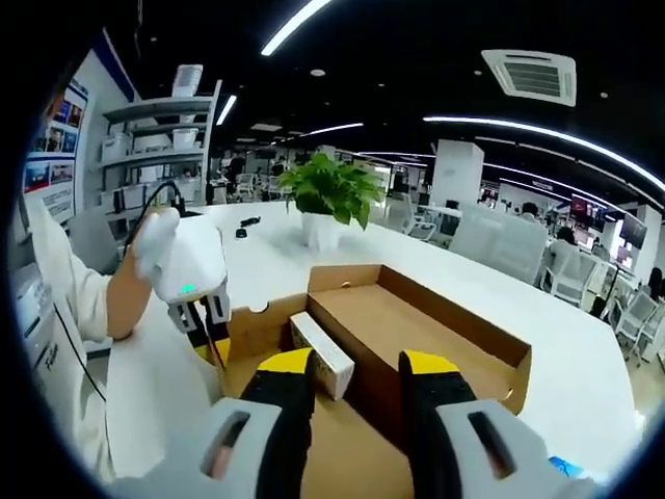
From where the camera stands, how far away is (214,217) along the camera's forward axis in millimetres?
1057

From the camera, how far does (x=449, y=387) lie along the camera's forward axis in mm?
69

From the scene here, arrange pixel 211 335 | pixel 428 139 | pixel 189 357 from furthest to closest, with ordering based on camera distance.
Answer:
pixel 428 139
pixel 189 357
pixel 211 335

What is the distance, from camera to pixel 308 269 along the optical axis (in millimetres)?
603

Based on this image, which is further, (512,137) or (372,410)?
(512,137)

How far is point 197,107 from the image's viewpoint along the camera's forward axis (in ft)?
4.994

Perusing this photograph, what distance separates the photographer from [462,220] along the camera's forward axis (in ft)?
3.159

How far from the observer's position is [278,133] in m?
4.667

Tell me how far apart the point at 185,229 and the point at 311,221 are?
59.1 centimetres

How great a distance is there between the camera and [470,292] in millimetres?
572

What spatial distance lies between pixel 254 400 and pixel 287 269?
1.786 ft

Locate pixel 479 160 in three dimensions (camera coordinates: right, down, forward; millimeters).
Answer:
(3157, -2263, 4310)

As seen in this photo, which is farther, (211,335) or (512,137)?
(512,137)

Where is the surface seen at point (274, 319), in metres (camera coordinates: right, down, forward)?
(-0.105, 0.093, 0.286)

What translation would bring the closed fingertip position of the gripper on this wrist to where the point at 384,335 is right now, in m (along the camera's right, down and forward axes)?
(0.032, 0.044, 0.125)

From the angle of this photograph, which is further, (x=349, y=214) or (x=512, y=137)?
(x=512, y=137)

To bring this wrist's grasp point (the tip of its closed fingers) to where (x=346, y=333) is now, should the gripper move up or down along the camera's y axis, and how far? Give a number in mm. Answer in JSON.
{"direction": "down", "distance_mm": 38}

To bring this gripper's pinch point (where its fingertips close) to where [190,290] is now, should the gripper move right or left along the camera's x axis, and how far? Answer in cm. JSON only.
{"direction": "left", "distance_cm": 13.4}

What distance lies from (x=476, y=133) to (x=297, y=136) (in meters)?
4.188

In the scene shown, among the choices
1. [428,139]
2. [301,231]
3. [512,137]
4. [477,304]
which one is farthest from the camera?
[428,139]

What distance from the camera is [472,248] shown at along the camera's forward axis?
3.008 feet

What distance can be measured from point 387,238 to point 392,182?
4195mm

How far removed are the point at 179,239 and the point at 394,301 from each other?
0.313 meters

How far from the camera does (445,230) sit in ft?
11.442

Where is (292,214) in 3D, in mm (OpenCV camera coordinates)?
(-355, -242, 1317)

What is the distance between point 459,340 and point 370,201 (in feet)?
1.822

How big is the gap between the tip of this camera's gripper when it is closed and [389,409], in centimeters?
13.7
